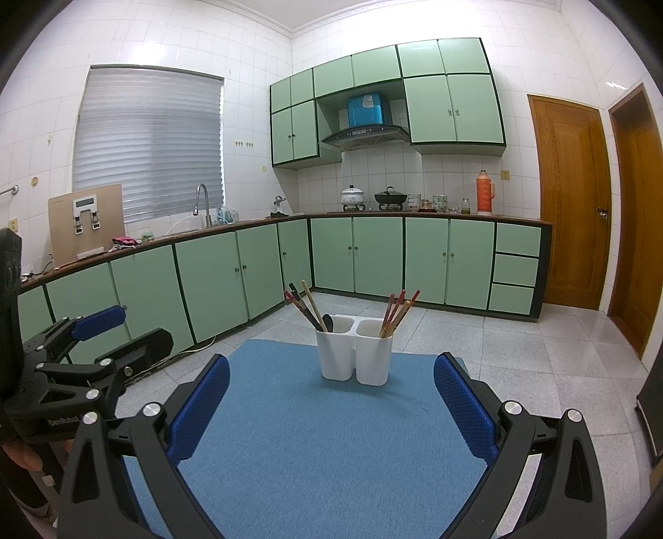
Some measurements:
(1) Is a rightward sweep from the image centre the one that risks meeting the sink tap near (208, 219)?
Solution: No
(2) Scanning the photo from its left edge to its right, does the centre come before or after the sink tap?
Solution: After
